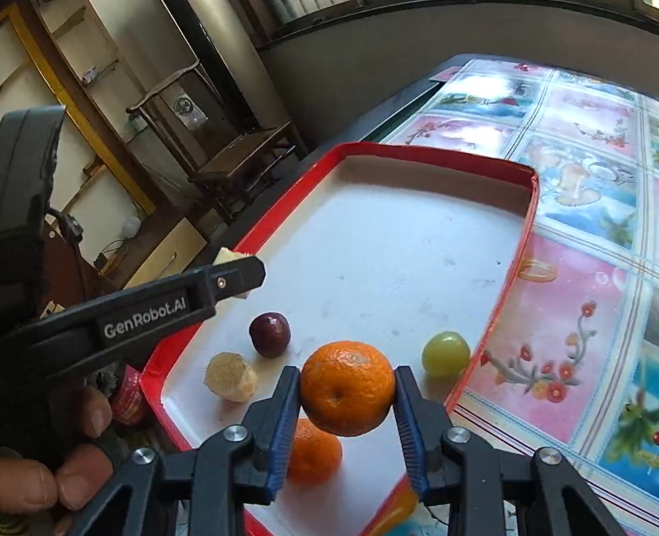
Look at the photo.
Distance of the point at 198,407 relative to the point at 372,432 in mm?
132 millimeters
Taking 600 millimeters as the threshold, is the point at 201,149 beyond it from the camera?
Yes
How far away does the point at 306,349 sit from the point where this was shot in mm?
198 millimeters
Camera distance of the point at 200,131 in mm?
1378 millimeters
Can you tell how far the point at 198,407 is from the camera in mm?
200 millimeters
